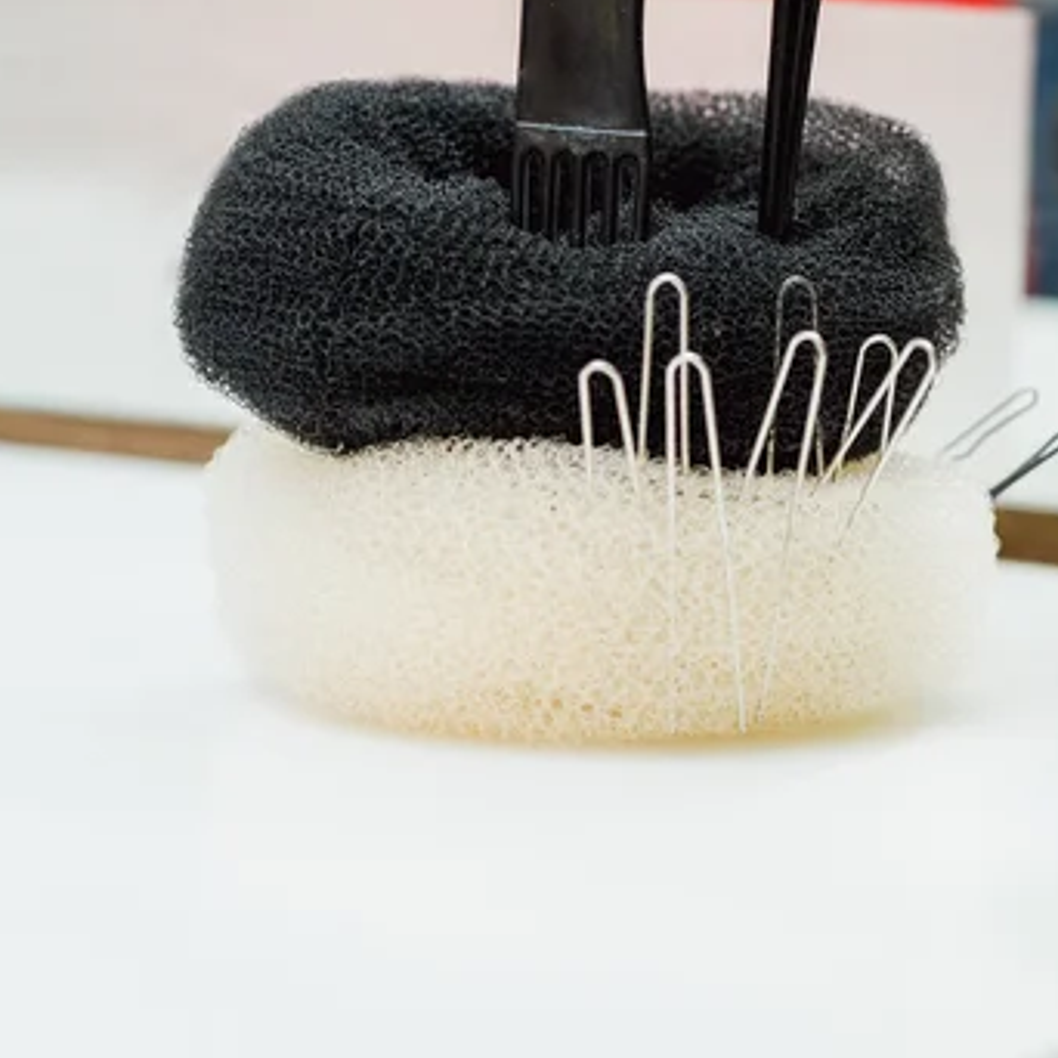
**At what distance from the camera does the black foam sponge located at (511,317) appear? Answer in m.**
0.593 m.

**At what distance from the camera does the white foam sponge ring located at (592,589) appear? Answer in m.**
0.593 m.

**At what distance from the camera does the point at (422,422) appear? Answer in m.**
0.599 m.

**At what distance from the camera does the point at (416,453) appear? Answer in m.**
0.600 m.

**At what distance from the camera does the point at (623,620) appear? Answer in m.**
0.597 m.

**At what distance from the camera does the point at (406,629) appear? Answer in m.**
0.601 m.

